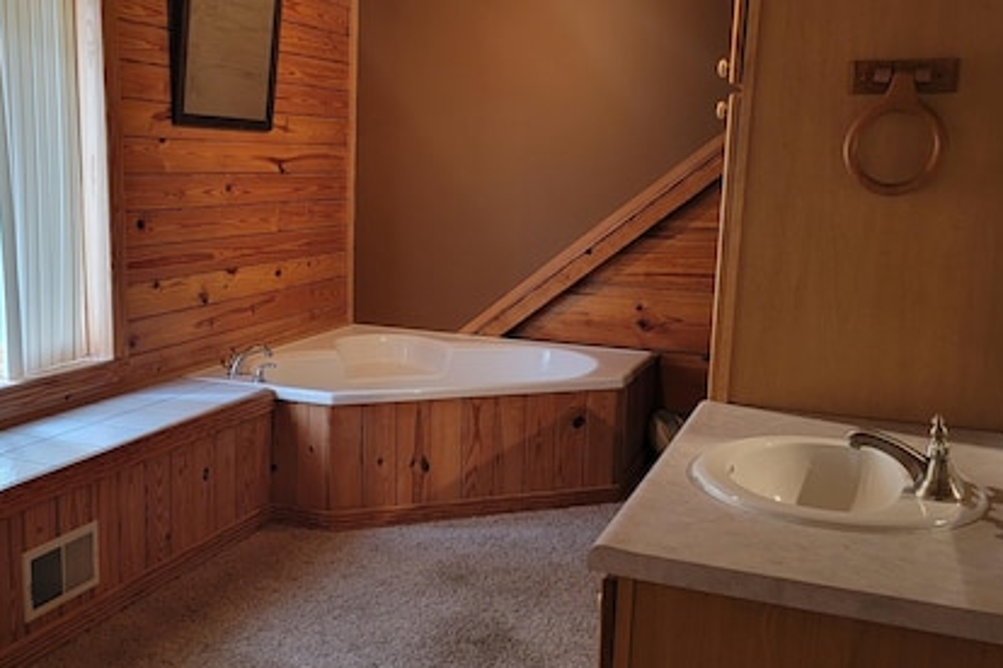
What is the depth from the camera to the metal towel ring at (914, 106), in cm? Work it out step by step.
Edges: (916, 79), (845, 169)
Actual span across the view: about 22.2 cm
Span in pixels = sqrt((916 - 845)^2 + (169 - 79)^2) = 115 px
Focal length: about 1040 px
Distance = focal length * actual span / span in pixels = 1040 * 22.2 / 115 = 200.8 cm
